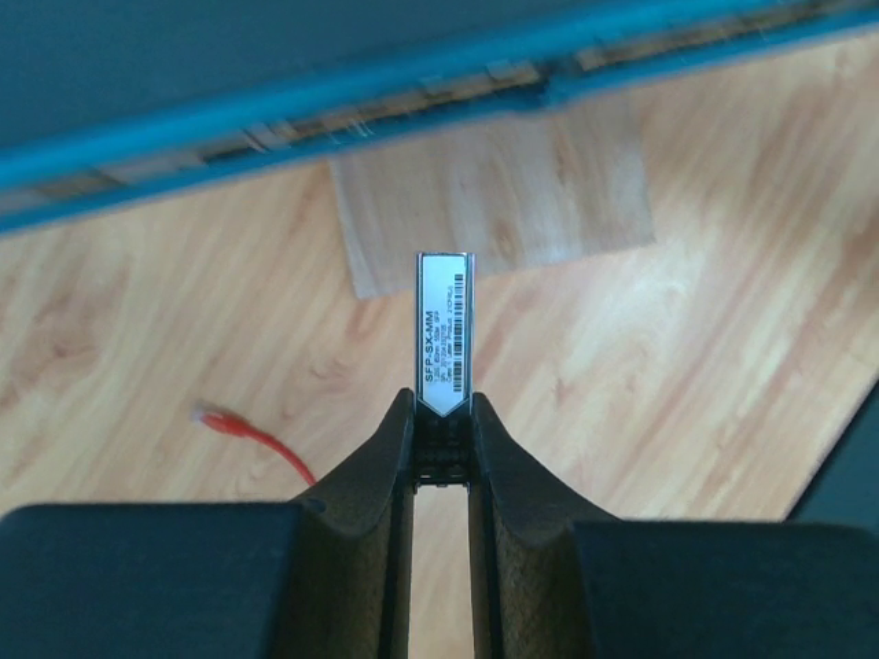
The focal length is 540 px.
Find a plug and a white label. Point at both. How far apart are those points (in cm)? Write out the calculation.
Plug: at (210, 415), depth ≈ 40.4 cm
White label: at (447, 332), depth ≈ 11.4 cm
Offset across the image ≈ 19.0 cm
Depth offset = 40.4 - 11.4 = 29.0 cm
Total distance = sqrt(offset across the image^2 + depth offset^2) = sqrt(19.0^2 + 29.0^2) = 34.7 cm
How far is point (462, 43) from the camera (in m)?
0.094
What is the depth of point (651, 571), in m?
0.032
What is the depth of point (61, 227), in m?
0.401
